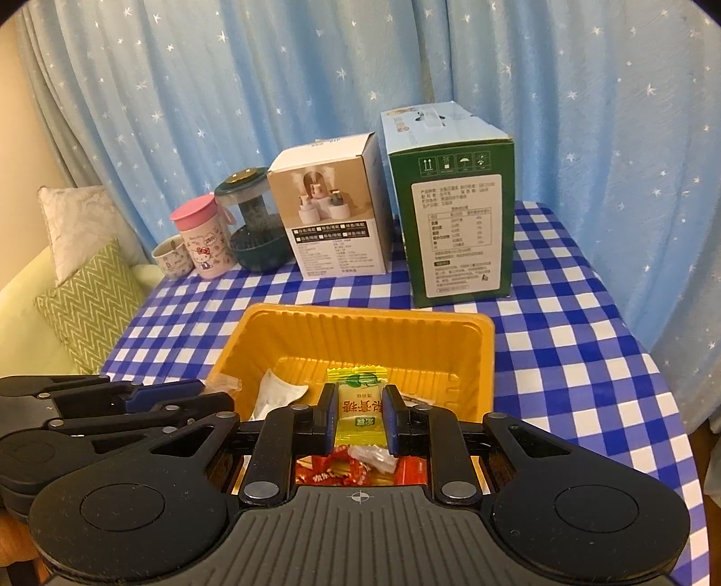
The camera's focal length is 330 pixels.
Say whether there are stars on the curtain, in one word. Yes
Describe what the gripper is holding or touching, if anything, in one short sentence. The gripper is holding a small yellow-green packet with red print.
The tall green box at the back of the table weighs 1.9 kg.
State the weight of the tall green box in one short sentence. The tall green box weighs 1.9 kg.
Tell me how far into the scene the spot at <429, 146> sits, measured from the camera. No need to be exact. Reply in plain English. The spot at <429, 146> sits 11 inches from the camera.
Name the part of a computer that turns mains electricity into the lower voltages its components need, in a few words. The power supply unit
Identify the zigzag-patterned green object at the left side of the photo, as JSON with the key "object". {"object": "pillow"}
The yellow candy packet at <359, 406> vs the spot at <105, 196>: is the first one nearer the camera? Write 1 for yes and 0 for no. 1
